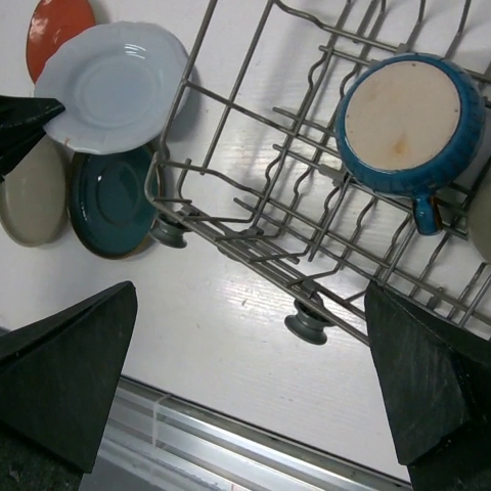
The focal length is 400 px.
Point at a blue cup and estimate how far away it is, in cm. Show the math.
Position in the image: (410, 120)
Opposite edges: (379, 192), (441, 58)
Apparent size = sqrt((441 - 379)^2 + (192 - 58)^2) = 148 px
Physical size ≈ 7.9 cm
Distance = focal length * physical size / apparent size = 400 * 7.9 / 148 = 21.4 cm
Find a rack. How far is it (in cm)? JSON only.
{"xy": [306, 227], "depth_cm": 33.0}
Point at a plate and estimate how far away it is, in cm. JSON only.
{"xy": [115, 76], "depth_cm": 38.7}
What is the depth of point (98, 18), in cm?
43.9
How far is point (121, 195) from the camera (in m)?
0.43
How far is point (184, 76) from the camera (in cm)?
27.6
